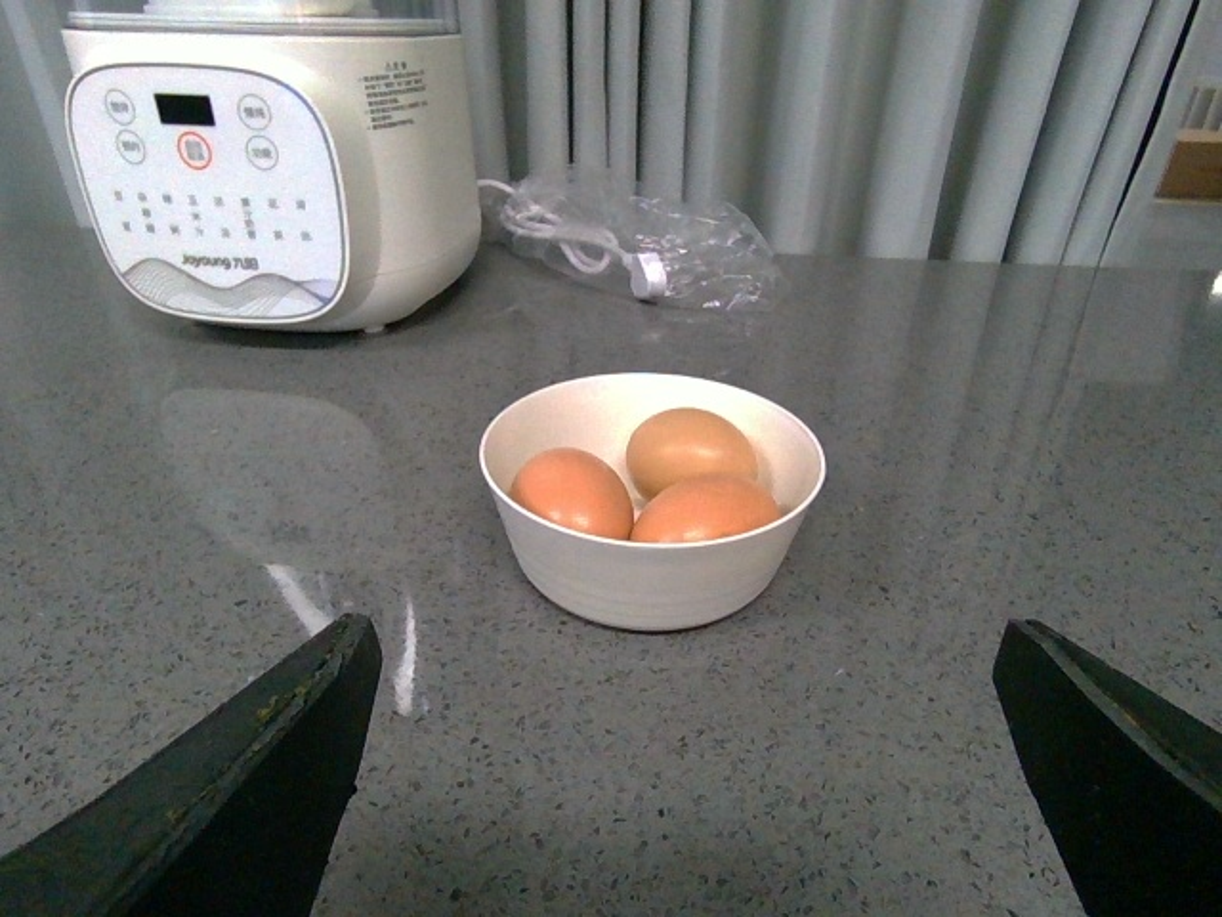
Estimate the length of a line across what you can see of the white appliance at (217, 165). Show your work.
Real size ≈ 22.4 cm
Edges: (77, 165), (472, 165)
Size in pixels = 472 − 77 = 395 px
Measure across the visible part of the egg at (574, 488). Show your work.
Real size ≈ 4.2 cm
Edges: (520, 470), (632, 508)
Size in pixels = √((632 − 520)² + (508 − 470)²) = 118 px
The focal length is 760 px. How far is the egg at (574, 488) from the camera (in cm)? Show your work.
Distance from the camera = focal length × real size / size in pixels = 760 × 4.2 / 118 = 27.1 cm
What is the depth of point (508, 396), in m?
0.41
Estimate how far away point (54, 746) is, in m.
0.21
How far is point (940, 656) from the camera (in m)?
0.25
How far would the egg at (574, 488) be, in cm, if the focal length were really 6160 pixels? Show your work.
Distance from the camera = focal length × real size / size in pixels = 6160 × 4.2 / 118 = 219.3 cm
